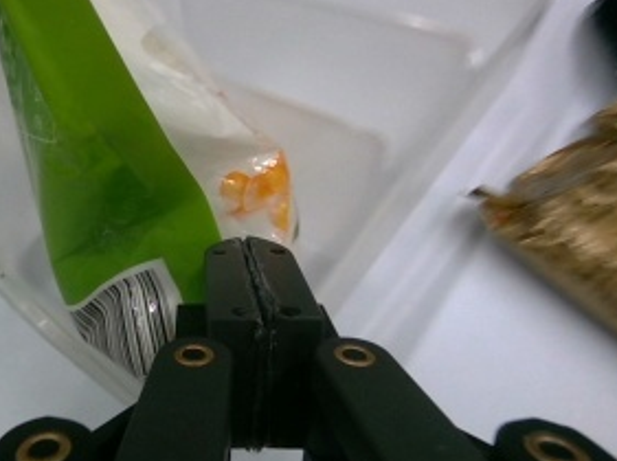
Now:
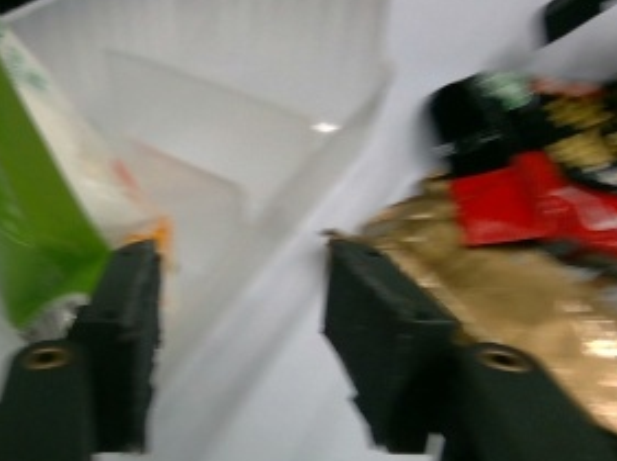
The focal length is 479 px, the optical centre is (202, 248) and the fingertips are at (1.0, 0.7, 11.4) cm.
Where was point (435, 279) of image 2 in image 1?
out of view
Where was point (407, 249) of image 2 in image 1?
[591, 215]
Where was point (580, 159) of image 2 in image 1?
out of view
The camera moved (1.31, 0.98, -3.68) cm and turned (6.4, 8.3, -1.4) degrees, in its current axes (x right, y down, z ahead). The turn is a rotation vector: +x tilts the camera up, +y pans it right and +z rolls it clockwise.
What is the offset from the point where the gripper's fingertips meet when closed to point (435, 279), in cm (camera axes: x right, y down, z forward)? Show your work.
In image 1: out of view, so can't triangulate
Estimated depth ≈ 18.8 cm
Right of the camera = (x - centre x) * depth / focal length = (435 - 202) * 18.8 / 479 = 9.1 cm
Down from the camera = (y - centre y) * depth / focal length = (279 - 248) * 18.8 / 479 = 1.2 cm
From the fingertips = (right, down, depth) - fingertips = (9.1, 1.2, 18.8) - (1.0, 0.7, 11.4) = (8.1, 0.5, 7.4) cm
Is that point where the fingertips would close? no
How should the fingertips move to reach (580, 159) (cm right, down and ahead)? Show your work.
In image 1: out of view, so can't triangulate
Estimated depth ≈ 23.0 cm
Right of the camera ≈ 18.4 cm
Down from the camera ≈ -4.4 cm
From the fingertips = (right, down, depth) - fingertips = (18.4, -4.4, 23.0) - (1.0, 0.7, 11.4) = (17.4, -5.1, 11.6) cm
Is that point where the fingertips would close? no
